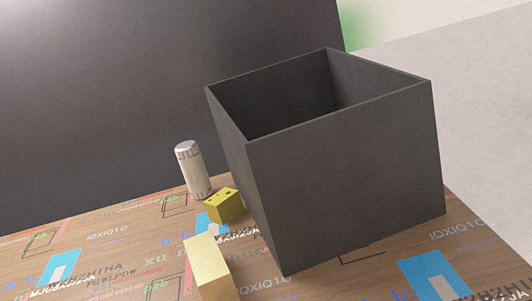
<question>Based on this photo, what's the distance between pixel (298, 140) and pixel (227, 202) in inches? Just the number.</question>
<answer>12.7</answer>
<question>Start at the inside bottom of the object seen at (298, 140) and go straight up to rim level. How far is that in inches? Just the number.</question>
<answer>9.2</answer>
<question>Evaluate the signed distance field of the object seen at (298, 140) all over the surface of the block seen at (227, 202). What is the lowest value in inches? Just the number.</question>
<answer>0.3</answer>
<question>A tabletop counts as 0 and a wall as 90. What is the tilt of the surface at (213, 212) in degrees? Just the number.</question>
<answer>90</answer>
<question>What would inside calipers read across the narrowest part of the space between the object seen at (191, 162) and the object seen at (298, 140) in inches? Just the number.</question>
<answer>2.1</answer>
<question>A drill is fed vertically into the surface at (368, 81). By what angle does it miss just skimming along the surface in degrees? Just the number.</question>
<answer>0</answer>
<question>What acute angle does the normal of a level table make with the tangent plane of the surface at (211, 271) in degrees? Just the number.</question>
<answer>90</answer>
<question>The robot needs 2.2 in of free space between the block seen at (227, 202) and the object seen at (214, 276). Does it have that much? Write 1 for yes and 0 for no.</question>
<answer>1</answer>
